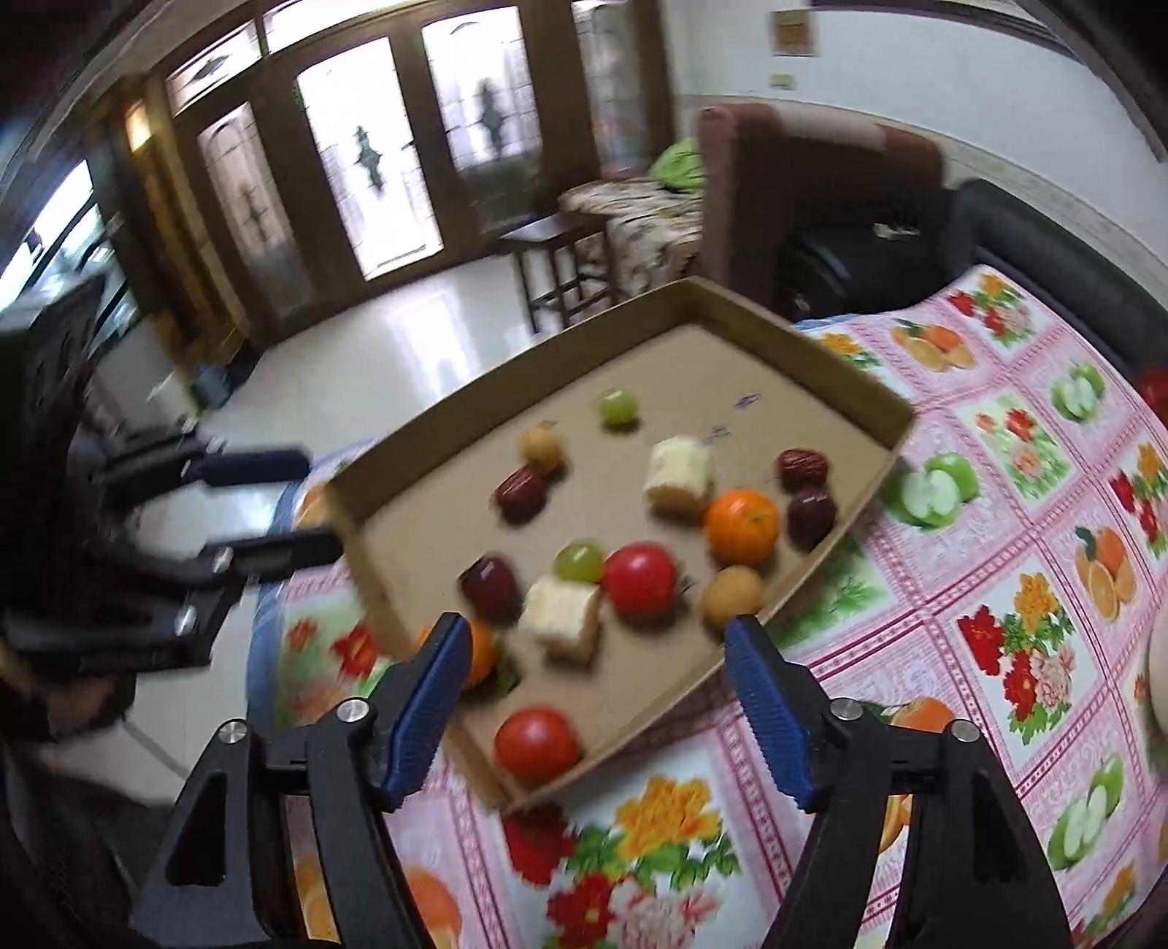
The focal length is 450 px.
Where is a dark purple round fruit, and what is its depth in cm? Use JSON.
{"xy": [488, 585], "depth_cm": 19.8}
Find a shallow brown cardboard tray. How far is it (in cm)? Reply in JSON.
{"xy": [707, 363], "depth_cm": 30.5}
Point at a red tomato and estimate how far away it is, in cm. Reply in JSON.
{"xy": [537, 746], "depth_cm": 14.9}
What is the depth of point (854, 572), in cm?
20.6
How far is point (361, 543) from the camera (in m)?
0.24
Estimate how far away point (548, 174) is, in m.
2.38
